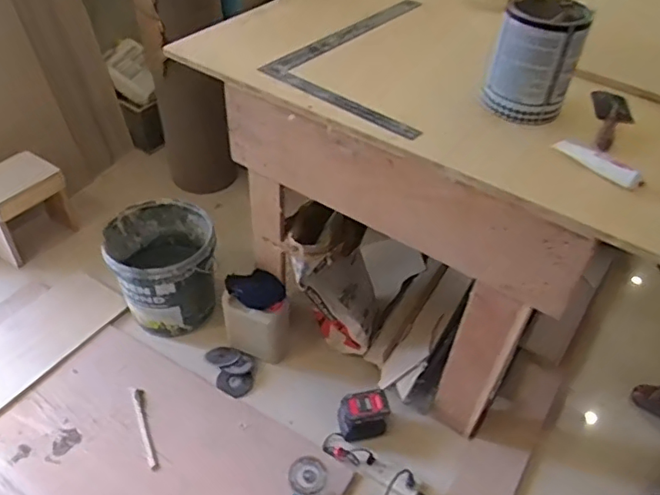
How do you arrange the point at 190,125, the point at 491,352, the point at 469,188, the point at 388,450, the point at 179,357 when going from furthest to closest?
1. the point at 190,125
2. the point at 179,357
3. the point at 388,450
4. the point at 491,352
5. the point at 469,188

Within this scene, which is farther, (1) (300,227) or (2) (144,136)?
(2) (144,136)

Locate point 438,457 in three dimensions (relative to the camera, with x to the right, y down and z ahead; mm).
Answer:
(289, 563, 1519)

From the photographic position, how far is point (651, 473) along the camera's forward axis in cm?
157.8

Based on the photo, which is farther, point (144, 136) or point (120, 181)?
point (144, 136)

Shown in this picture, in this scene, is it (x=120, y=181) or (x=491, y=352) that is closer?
(x=491, y=352)

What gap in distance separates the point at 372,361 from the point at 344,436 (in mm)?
225

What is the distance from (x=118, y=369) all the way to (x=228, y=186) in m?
0.81

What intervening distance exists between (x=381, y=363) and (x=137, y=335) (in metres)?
0.75

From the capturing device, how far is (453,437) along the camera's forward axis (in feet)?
5.04

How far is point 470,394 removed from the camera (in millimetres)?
1451

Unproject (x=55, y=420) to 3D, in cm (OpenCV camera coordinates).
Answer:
(-74.5, 47.0, 153.6)

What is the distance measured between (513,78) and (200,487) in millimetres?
1184

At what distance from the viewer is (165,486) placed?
1.42m

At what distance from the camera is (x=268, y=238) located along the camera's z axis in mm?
1511

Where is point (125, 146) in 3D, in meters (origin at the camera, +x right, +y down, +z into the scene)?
(-0.918, -0.453, 2.540)

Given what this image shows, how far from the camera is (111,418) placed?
5.086ft

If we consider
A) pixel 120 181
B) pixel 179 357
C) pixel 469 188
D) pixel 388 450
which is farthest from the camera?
pixel 120 181

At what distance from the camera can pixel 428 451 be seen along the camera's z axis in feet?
5.02

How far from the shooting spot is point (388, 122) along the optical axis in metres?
1.10

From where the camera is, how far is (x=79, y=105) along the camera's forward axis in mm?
2235

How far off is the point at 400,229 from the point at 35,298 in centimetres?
129.2

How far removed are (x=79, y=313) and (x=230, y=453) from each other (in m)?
0.75
